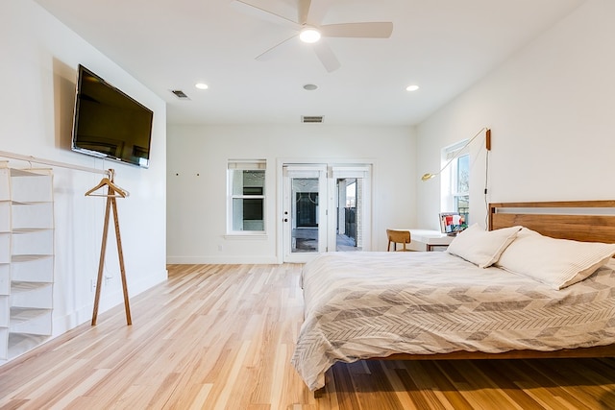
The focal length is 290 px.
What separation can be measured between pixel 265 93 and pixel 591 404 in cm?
412

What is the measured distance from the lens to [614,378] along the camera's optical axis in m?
1.83

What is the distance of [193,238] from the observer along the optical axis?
18.1 ft

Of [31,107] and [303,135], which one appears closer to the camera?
[31,107]

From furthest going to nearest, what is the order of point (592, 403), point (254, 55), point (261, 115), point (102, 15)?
1. point (261, 115)
2. point (254, 55)
3. point (102, 15)
4. point (592, 403)

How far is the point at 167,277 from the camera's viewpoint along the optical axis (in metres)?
4.43

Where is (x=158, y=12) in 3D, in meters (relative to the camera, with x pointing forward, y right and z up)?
(2.29, -1.18, 1.53)

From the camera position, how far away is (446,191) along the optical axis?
179 inches

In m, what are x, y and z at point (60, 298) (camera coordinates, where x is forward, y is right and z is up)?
(2.49, -2.13, -0.80)

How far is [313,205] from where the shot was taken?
18.6 feet

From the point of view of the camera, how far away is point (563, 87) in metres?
2.38

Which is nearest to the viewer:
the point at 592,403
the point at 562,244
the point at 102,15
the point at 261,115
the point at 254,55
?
the point at 592,403

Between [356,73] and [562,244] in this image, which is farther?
[356,73]

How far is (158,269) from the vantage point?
13.7 ft

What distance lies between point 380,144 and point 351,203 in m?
1.26

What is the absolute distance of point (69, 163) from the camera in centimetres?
254

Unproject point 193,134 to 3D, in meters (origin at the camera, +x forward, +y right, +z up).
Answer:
(5.53, -2.17, 1.34)

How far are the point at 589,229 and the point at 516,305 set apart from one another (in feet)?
3.45

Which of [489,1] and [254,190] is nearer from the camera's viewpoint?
[489,1]

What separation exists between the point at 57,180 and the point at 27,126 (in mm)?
474

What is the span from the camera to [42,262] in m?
2.25

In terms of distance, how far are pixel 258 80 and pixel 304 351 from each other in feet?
10.1

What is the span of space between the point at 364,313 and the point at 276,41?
2495 millimetres
